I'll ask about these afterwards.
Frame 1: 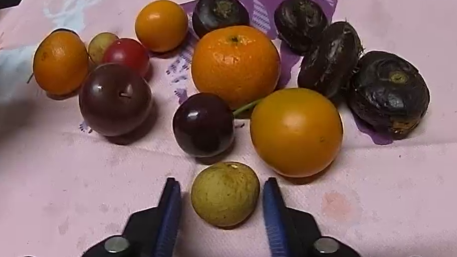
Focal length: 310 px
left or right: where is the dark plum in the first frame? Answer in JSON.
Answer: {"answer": "left"}
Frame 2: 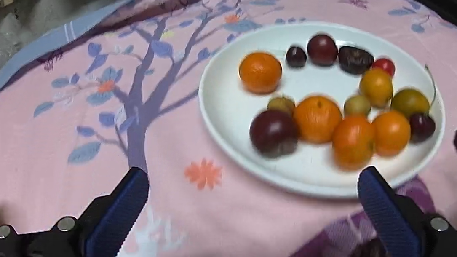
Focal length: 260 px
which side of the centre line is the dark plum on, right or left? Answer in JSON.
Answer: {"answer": "right"}
